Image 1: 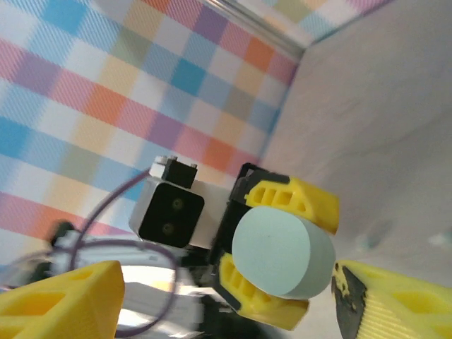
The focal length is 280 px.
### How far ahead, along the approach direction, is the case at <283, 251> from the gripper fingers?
3.5cm

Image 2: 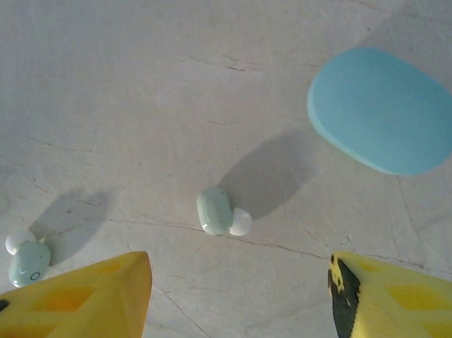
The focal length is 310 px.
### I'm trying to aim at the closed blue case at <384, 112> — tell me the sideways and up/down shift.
5.6cm right, 3.5cm up

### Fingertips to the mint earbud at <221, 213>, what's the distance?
5.6cm

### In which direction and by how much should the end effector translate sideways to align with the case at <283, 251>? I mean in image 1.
2.7cm right

